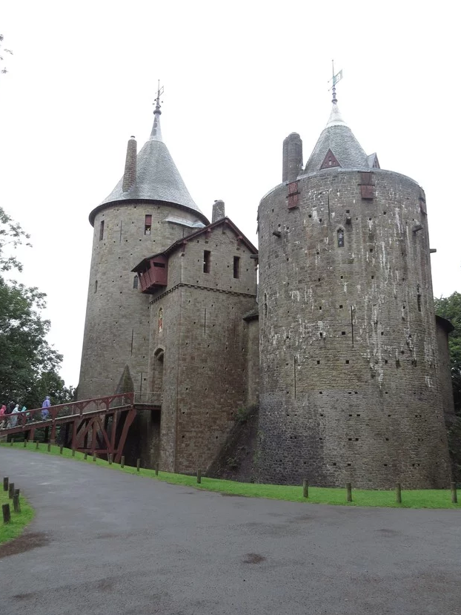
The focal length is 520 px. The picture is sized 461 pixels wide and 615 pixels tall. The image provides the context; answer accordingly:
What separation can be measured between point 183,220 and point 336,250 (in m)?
16.0

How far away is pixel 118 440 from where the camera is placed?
101 feet

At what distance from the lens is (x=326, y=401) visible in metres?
19.7

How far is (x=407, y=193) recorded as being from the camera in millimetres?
21727

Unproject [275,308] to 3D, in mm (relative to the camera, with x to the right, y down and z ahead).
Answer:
(1904, 61, 22273)

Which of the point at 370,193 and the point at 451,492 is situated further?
the point at 370,193

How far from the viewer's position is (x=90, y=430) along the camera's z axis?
103ft

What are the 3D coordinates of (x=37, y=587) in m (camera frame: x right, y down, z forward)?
(-2.54, 3.68, 6.87)

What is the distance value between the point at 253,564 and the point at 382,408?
12500 millimetres

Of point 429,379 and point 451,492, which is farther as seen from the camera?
point 429,379

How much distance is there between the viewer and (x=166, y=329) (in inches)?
1160

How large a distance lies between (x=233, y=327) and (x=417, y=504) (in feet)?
55.0

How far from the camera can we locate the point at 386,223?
69.1ft

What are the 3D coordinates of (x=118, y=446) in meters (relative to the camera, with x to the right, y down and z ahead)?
(-6.00, 7.45, 28.14)

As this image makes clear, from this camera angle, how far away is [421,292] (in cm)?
2121

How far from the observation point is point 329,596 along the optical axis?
6607 millimetres

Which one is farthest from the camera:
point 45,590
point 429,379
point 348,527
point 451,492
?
point 429,379

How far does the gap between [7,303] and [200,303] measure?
12.6 m

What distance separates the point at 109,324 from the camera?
3276cm

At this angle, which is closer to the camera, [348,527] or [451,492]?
[348,527]

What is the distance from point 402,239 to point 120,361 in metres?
18.5

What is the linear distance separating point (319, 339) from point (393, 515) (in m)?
9.07

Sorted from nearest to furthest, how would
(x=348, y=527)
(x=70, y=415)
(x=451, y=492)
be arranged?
1. (x=348, y=527)
2. (x=451, y=492)
3. (x=70, y=415)
